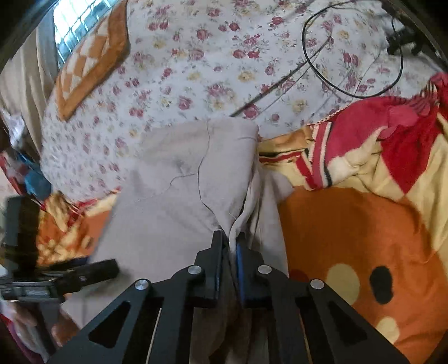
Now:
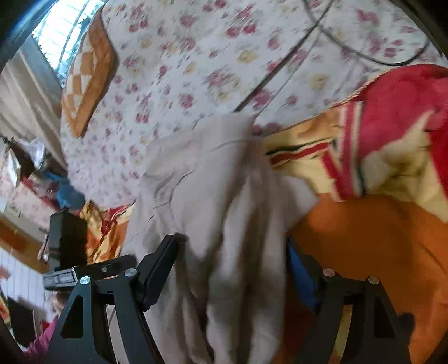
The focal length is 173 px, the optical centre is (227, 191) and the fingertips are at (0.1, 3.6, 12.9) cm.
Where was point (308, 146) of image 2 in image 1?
[284, 153]
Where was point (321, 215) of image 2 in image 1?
[297, 200]
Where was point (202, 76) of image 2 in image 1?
[204, 85]
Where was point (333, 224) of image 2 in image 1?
[306, 205]
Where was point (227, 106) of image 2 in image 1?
[221, 114]
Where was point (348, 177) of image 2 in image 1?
[317, 174]
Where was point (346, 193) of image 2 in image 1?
[316, 185]
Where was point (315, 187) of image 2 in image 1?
[291, 182]
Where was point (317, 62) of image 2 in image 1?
[301, 90]
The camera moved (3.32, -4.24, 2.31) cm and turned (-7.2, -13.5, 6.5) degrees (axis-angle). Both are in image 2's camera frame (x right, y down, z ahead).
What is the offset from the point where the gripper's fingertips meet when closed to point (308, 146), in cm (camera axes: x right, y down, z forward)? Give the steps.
In image 1: (284, 153)
Lens distortion: significant, but it mostly cancels in the depth
Corrected for the turn = (284, 153) rotated by (7.2, 13.5, -6.5) degrees = (331, 114)
Shift in y = 114 - 146 = -32 px
Pixels from centre = 114 - 191 = -77 px
Depth = (focal length · move down - pixels from centre · move ahead) / shift = (173 · (-4.24) - (-77) · 2.31) / (-32) = (-733.52 - (-177.87)) / (-32) = -555.65 / (-32) = 17.4 cm
Right of the camera ≈ 9.1 cm
Down from the camera ≈ -5.1 cm
Offset = (right, down, depth) - fingertips = (9.1, -5.1, 17.4) - (0.1, 3.6, 12.9) = (9.0, -8.7, 4.5) cm
Between the fingers? no
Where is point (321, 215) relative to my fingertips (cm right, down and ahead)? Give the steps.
In image 1: (297, 200)
Lens distortion: significant, but it mostly cancels in the depth
Corrected for the turn = (297, 200) rotated by (7.2, 13.5, -6.5) degrees = (350, 166)
Shift in y = 166 - 215 = -49 px
Pixels from centre = 166 - 191 = -25 px
Depth = (focal length · move down - pixels from centre · move ahead) / shift = (173 · (-4.24) - (-25) · 2.31) / (-49) = (-733.52 - (-57.75)) / (-49) = -675.77 / (-49) = 13.8 cm
Right of the camera ≈ 8.6 cm
Down from the camera ≈ 2.1 cm
Offset = (right, down, depth) - fingertips = (8.6, 2.1, 13.8) - (0.1, 3.6, 12.9) = (8.5, -1.5, 0.9) cm
Between the fingers? no
